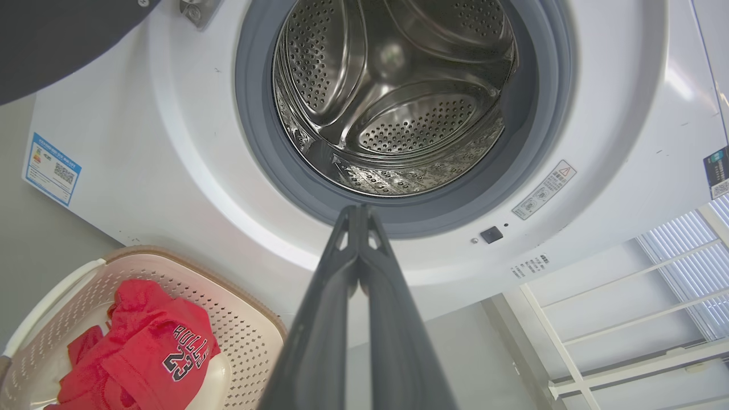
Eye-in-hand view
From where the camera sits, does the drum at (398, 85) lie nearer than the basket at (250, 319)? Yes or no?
No
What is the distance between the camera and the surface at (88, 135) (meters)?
0.328 meters
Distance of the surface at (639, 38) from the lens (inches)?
9.0 inches
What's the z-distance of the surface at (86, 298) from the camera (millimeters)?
335 millimeters
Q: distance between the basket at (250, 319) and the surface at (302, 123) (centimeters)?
46.3 centimeters
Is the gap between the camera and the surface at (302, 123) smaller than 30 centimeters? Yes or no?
No
